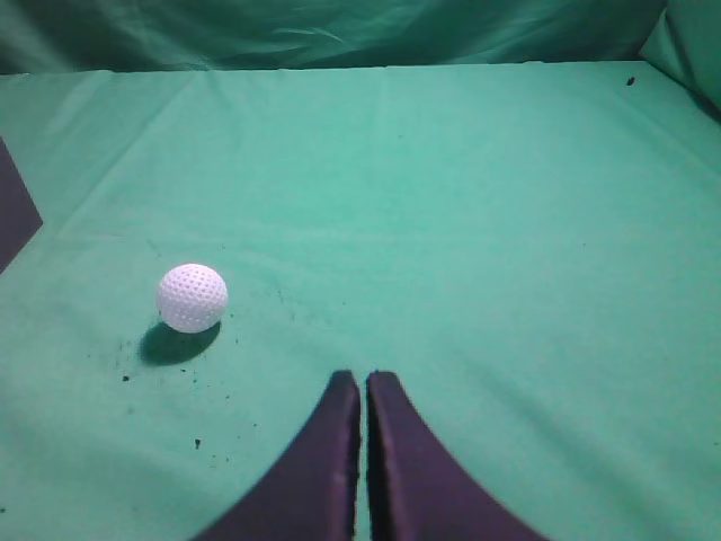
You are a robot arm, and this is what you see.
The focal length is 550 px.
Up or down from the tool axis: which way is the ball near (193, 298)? down
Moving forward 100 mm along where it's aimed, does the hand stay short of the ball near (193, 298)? yes
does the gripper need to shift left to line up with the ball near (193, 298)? yes
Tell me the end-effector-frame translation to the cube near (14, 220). 239 mm to the left; 71 mm down; 277 mm forward
